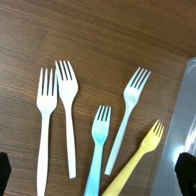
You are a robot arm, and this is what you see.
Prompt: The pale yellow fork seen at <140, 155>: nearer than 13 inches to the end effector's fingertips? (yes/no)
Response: yes

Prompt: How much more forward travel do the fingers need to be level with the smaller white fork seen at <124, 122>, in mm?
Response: around 154 millimeters

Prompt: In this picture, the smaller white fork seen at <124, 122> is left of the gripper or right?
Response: right

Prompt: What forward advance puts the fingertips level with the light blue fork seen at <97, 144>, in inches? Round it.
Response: around 5 inches

